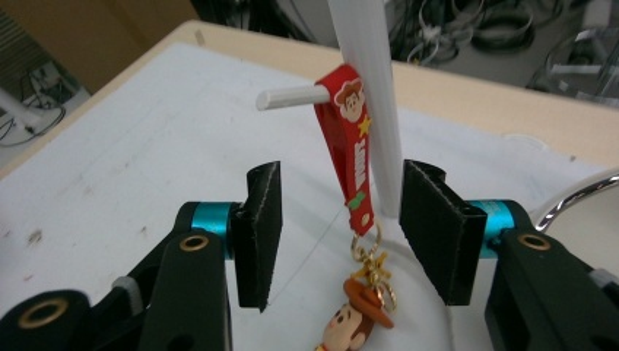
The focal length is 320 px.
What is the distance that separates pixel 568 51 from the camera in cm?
111.0

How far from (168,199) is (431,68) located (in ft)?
4.233

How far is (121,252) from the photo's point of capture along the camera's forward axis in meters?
0.311

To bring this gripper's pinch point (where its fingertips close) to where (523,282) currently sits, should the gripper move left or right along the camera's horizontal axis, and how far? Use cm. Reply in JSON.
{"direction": "right", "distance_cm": 3.2}

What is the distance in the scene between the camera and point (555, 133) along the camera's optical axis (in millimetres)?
271

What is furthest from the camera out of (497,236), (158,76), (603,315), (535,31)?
(535,31)

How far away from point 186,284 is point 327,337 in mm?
166

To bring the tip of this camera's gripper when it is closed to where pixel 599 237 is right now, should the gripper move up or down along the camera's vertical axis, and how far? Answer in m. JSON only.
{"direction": "down", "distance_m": 0.024}

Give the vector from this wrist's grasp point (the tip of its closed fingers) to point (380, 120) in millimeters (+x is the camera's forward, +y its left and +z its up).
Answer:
(43, -26, 33)

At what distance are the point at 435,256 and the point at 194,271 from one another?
0.062 m

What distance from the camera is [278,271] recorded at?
0.253m

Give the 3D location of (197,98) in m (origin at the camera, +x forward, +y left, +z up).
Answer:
(0.432, 0.152, 0.104)

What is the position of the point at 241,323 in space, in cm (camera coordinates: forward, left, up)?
(23.6, 5.1, -11.1)

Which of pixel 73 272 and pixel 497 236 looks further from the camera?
pixel 73 272

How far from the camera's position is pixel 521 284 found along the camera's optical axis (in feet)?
0.197

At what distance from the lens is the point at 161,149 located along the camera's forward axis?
1.278 feet

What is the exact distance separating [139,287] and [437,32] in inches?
61.28

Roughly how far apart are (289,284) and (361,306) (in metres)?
0.071

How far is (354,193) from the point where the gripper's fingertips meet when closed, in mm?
61

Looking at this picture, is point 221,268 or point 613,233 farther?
point 613,233

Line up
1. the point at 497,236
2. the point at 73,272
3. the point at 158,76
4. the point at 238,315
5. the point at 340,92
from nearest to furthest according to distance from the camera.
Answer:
1. the point at 497,236
2. the point at 340,92
3. the point at 238,315
4. the point at 73,272
5. the point at 158,76

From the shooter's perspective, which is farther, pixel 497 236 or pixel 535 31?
pixel 535 31

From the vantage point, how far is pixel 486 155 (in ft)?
0.848

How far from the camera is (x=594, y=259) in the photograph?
0.511 feet

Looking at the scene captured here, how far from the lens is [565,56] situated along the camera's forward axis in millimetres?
1115

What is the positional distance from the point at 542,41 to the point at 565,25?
12.1cm

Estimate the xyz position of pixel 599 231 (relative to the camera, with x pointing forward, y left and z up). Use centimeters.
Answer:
(15.1, -13.9, -2.7)
